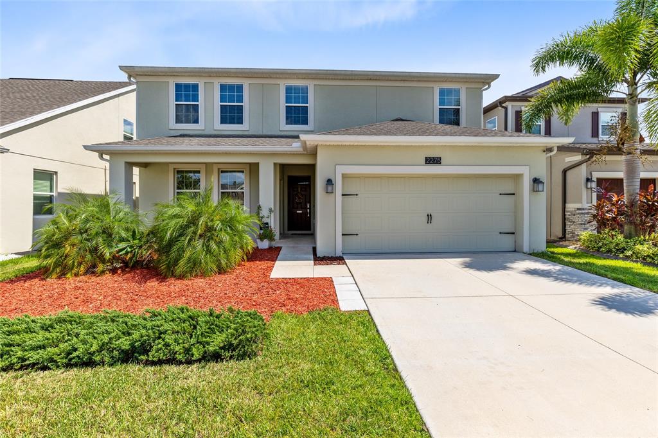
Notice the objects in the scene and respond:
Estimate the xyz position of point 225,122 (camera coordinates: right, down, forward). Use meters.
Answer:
(-3.84, -3.56, 11.57)

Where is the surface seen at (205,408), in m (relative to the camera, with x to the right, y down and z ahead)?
(-0.96, 1.47, 2.43)

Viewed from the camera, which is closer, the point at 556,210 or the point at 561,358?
the point at 561,358

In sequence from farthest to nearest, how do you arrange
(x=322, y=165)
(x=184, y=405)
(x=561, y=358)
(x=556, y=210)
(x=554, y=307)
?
(x=556, y=210) → (x=322, y=165) → (x=554, y=307) → (x=561, y=358) → (x=184, y=405)

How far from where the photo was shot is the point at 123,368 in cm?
299

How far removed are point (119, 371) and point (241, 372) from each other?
115 centimetres

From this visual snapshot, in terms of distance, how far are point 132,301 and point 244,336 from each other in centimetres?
270

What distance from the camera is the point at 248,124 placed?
11.6 m

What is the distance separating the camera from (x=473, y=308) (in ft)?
14.8

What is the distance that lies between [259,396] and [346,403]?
2.33 feet

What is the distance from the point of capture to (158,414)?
7.75 feet

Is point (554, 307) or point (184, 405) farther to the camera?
point (554, 307)

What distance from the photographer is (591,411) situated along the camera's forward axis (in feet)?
7.88

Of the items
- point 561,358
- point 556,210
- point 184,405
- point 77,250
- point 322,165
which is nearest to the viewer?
point 184,405

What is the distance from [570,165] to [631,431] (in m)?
11.7

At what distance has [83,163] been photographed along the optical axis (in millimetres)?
11516

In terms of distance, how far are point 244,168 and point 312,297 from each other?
7554 millimetres

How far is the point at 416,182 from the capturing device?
8.61 m

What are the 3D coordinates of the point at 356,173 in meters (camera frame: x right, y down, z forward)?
(0.73, -1.21, 8.21)

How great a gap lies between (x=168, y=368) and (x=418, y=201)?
7.18 m

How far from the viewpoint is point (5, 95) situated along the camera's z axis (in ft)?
37.9

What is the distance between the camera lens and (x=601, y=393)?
2609 mm
